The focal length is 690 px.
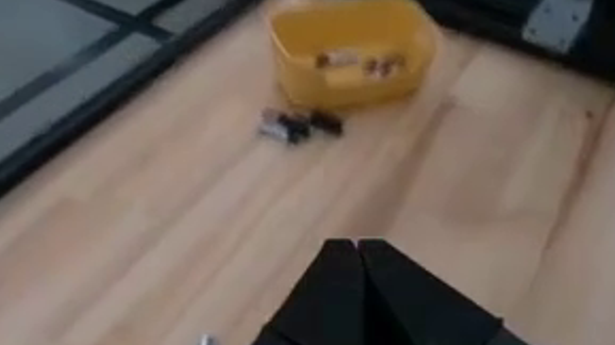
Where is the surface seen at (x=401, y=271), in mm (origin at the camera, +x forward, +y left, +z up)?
(92, -12, -13)

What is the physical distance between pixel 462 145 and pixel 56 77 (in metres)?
1.65

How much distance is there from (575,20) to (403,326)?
0.75 m

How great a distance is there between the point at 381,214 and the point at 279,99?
17.0 centimetres

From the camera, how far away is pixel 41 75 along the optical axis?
2005 mm

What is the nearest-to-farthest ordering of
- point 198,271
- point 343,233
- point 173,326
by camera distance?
point 173,326, point 198,271, point 343,233

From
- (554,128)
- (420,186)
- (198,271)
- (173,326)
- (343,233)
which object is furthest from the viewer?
(554,128)

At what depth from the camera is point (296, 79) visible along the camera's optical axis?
624 mm

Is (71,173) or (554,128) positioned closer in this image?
(71,173)

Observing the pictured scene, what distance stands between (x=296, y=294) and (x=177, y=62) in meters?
0.64

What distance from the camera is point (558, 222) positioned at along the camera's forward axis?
1.849ft

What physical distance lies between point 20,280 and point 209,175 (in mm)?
170

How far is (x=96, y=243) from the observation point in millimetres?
523

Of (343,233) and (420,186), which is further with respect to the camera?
(420,186)

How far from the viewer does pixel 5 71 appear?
6.605 ft

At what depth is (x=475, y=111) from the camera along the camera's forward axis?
663 mm

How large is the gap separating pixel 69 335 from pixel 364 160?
0.28 m

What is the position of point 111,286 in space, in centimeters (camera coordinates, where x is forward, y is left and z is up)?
(49.6, 14.1, -8.2)

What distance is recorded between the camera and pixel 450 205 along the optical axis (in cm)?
57.2

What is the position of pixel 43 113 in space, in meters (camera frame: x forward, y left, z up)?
(1.885, 0.730, 0.162)

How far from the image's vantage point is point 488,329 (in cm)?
7.5

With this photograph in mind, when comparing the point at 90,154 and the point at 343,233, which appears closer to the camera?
the point at 343,233

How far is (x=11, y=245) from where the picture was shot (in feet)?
1.70
